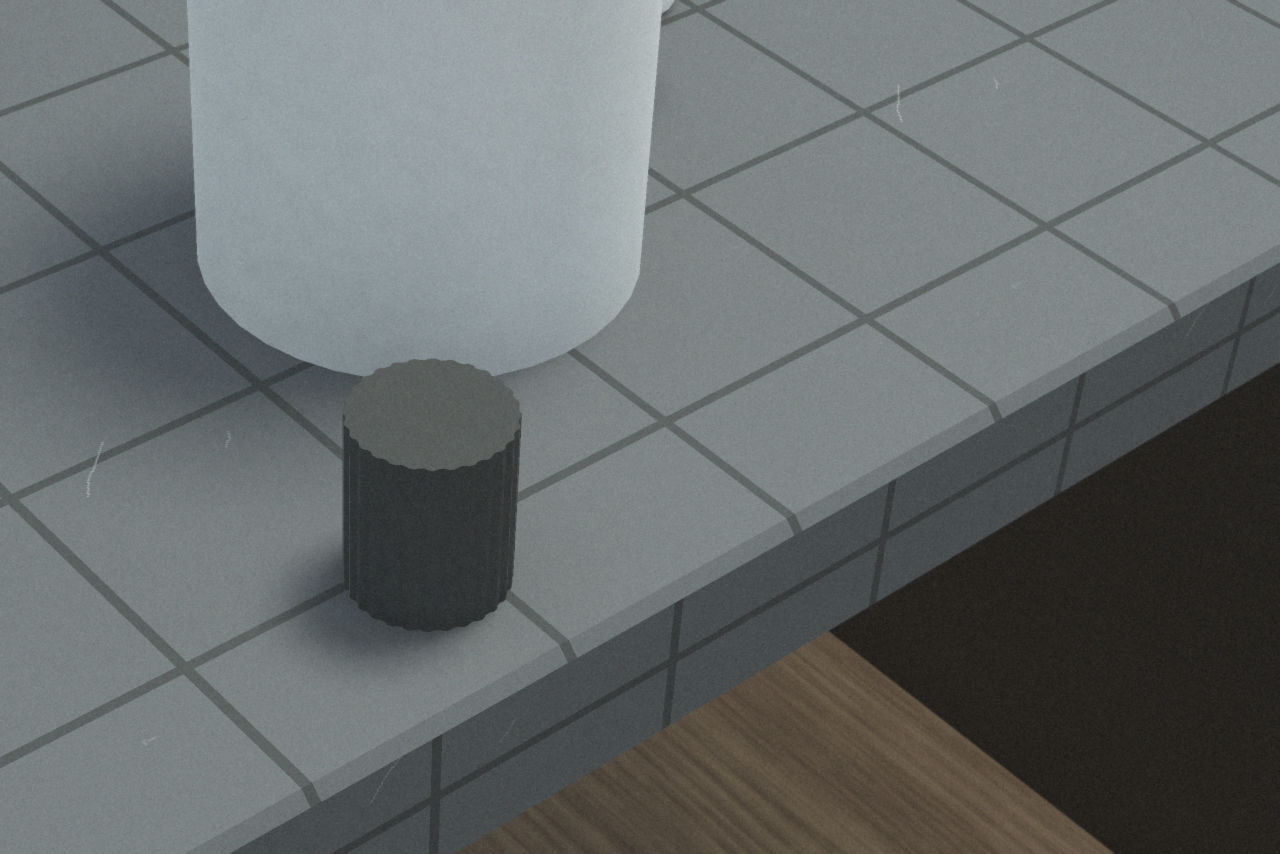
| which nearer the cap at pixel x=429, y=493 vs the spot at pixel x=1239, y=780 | cap at pixel x=429, y=493 |
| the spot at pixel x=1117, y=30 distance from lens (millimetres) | 527 |
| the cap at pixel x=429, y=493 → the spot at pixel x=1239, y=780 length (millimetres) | 909 |
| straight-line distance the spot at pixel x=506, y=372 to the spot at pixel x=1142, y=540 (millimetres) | 811 |
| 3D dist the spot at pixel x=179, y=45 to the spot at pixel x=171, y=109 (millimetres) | 21 |
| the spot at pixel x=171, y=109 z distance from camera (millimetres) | 483 |
